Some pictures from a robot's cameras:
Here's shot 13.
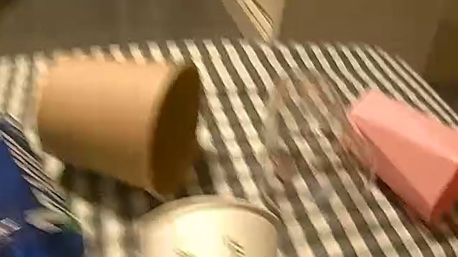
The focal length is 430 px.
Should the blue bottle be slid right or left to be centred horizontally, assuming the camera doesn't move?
right

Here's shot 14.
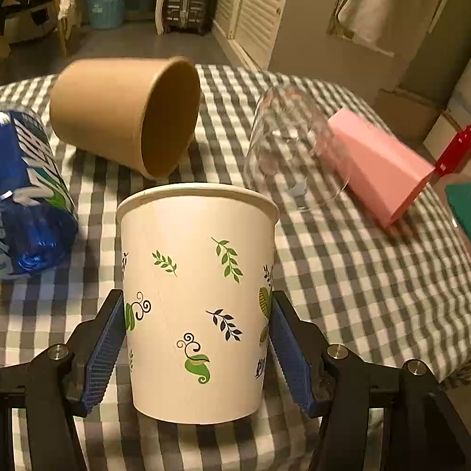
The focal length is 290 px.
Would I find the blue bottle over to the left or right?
left

